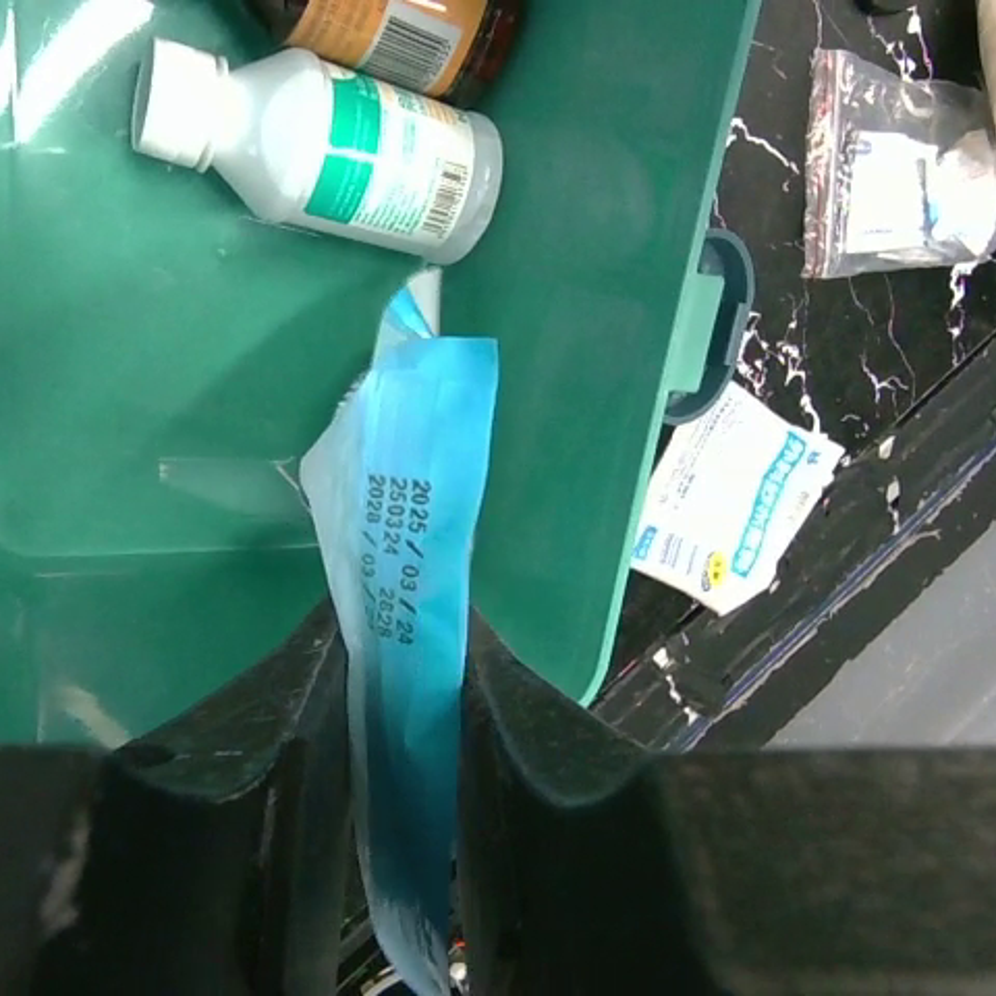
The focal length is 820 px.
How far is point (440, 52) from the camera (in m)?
0.221
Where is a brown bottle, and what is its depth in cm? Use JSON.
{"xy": [445, 50], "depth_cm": 22.1}
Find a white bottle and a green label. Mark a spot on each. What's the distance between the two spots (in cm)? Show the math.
White bottle: pixel (333, 150), depth ≈ 21.3 cm
Green label: pixel (355, 104), depth ≈ 21.5 cm
Offset in the image plane ≈ 1.4 cm
Depth offset = 21.5 - 21.3 = 0.2 cm
Straight-line distance = sqrt(offset in the image plane^2 + depth offset^2) = sqrt(1.4^2 + 0.2^2) = 1.4 cm
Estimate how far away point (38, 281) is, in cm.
23.4
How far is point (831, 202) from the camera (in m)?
0.336
